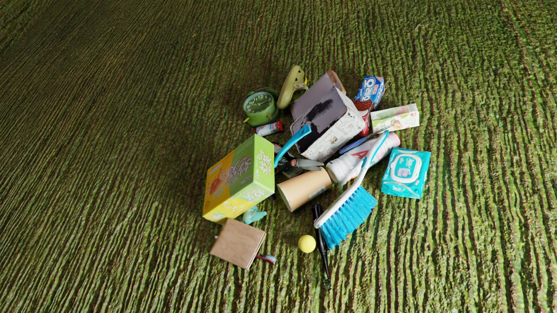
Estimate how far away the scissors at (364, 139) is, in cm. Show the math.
Edge pixels: (338, 153), (393, 123)
Actual size across the line of sight: about 15.9 cm
Size in the image = sqrt((393 - 338)^2 + (153 - 123)^2) = 63 px
Focal length: about 400 px
Distance from the camera = focal length * actual size / size in the image = 400 * 15.9 / 63 = 101.0 cm
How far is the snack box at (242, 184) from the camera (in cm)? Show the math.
Edge pixels: (203, 210), (274, 156)
Actual size across the line of sight: about 23.0 cm
Size in the image = sqrt((274 - 203)^2 + (210 - 156)^2) = 89 px
Distance from the camera = focal length * actual size / size in the image = 400 * 23.0 / 89 = 103.4 cm
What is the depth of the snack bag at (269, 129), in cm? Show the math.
Edge pixels: (254, 133), (282, 125)
Actual size across the line of sight: about 8.7 cm
Size in the image = sqrt((282 - 254)^2 + (133 - 125)^2) = 29 px
Distance from the camera = focal length * actual size / size in the image = 400 * 8.7 / 29 = 120.0 cm
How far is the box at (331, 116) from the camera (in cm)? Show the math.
Edge pixels: (296, 146), (351, 100)
Actual size across the line of sight: about 20.2 cm
Size in the image = sqrt((351 - 296)^2 + (146 - 100)^2) = 72 px
Distance from the camera = focal length * actual size / size in the image = 400 * 20.2 / 72 = 112.2 cm
